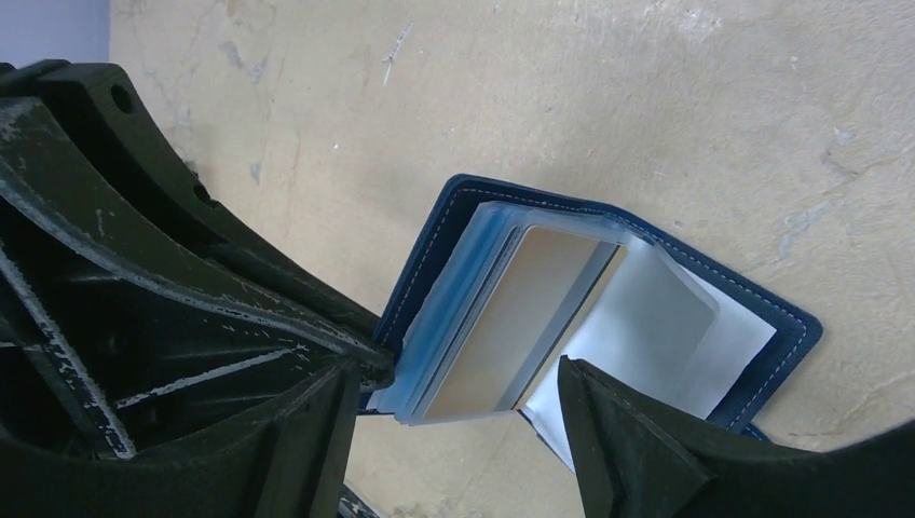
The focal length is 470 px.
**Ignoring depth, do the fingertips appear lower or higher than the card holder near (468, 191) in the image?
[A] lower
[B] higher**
A

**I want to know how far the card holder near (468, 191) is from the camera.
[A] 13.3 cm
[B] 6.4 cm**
A

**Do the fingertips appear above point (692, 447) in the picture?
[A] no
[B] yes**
B

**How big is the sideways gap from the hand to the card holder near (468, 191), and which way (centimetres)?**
Right by 0.3 cm.

